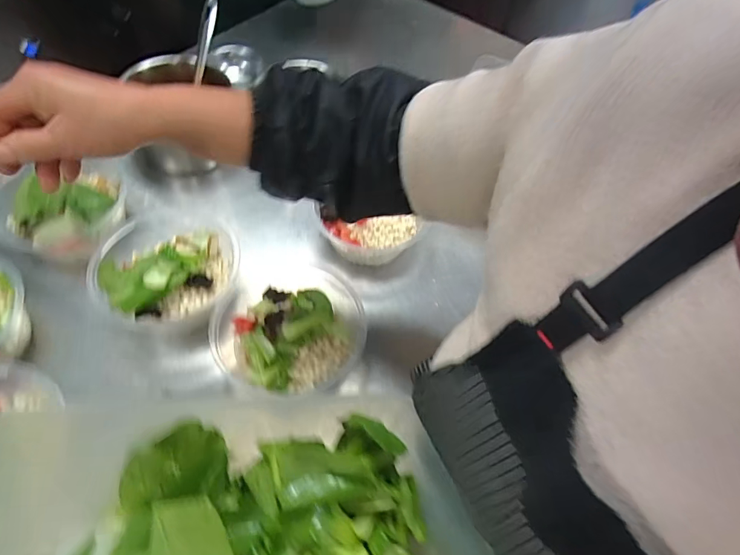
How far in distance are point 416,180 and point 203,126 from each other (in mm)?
167

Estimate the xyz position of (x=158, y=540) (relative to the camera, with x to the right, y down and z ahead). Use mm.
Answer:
(-138, 170, 283)

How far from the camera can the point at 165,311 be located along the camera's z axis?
19.73 inches

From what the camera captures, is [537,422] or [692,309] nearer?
[692,309]

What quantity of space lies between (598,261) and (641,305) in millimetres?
30

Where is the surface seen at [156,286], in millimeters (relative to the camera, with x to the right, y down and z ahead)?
(-243, 11, 498)

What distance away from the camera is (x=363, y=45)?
43.95 inches

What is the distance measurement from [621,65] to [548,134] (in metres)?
0.043

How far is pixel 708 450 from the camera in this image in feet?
0.579

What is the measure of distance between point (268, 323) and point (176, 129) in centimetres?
24.3

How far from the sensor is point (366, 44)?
3.656 ft

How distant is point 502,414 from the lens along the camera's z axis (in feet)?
0.839

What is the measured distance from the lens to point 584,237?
0.224m

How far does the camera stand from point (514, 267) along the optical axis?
252 mm

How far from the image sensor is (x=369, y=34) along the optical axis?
109.5 centimetres

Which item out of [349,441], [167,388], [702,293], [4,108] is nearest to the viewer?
[702,293]

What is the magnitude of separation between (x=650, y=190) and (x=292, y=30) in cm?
103.2

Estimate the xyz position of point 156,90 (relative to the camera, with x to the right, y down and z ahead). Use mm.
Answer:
(-155, -135, 316)

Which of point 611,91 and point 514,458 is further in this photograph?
point 514,458

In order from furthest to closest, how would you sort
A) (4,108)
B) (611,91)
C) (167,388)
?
1. (167,388)
2. (4,108)
3. (611,91)

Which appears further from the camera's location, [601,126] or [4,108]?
[4,108]

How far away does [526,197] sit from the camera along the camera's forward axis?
242 mm

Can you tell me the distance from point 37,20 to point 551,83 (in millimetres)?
1510
